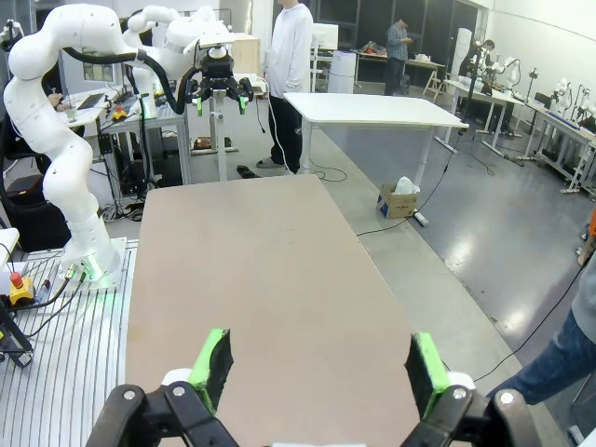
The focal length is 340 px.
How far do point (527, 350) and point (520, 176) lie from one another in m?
2.212

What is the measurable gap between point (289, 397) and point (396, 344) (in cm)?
22.2

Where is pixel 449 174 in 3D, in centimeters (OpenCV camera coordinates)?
(147.6, -54.2, 291.8)

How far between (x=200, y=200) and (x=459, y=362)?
4.526ft

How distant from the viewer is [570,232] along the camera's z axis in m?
2.080

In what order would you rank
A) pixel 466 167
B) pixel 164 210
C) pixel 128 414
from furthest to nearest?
1. pixel 466 167
2. pixel 164 210
3. pixel 128 414

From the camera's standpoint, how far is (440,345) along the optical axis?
1522 mm

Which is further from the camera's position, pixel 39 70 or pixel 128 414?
pixel 39 70

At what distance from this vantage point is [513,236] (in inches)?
84.40

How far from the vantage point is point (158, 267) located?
32.98 inches

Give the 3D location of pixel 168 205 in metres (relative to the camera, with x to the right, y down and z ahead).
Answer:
(-0.414, -0.091, 1.088)

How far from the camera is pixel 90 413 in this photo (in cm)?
63.9

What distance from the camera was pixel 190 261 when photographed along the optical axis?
850 millimetres

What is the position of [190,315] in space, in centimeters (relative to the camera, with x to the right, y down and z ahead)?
(-22.0, 18.0, 70.6)

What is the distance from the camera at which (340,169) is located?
3.030 meters

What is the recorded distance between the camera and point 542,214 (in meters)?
2.315

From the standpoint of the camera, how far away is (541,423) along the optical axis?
107.2 cm

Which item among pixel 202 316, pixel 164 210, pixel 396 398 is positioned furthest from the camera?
pixel 164 210

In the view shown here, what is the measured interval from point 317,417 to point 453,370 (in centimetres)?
121.2

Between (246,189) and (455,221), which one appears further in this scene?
(455,221)

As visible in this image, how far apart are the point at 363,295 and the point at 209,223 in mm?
504

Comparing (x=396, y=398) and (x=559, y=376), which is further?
(x=559, y=376)

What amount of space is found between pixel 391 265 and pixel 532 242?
1.156m
